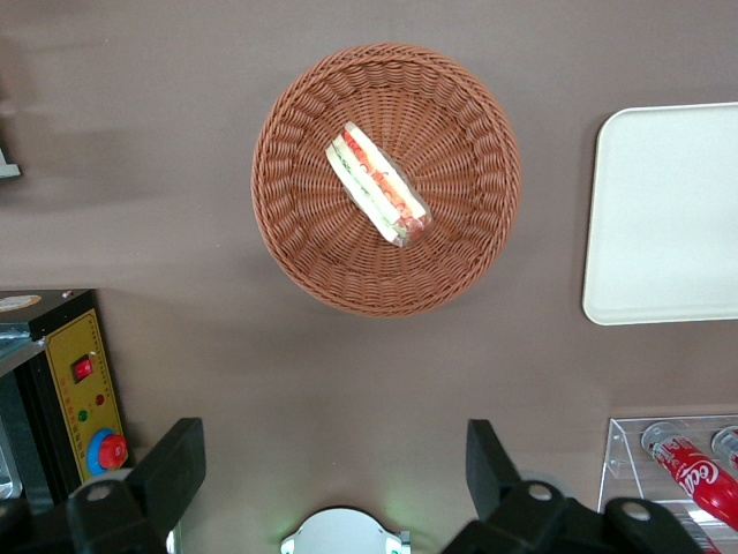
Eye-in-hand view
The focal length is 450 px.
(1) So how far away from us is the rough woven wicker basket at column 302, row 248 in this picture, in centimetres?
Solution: roughly 54.1 cm
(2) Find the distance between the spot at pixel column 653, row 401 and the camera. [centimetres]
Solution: roughly 62.5 cm
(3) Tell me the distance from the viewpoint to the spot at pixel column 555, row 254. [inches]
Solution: roughly 22.2 in
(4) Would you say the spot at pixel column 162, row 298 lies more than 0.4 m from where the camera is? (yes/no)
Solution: yes
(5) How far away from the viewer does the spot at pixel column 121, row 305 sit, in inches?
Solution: roughly 23.1 in
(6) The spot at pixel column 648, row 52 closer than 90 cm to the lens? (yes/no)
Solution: yes
